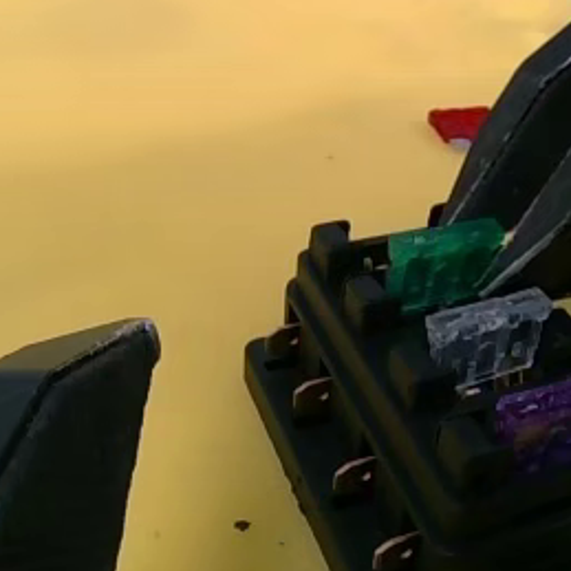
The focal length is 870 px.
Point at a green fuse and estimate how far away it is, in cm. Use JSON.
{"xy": [439, 263], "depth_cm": 13.0}
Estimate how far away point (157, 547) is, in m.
0.131
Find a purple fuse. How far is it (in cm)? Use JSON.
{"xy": [556, 424], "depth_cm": 10.8}
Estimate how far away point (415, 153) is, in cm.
23.7
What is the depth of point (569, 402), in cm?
10.9
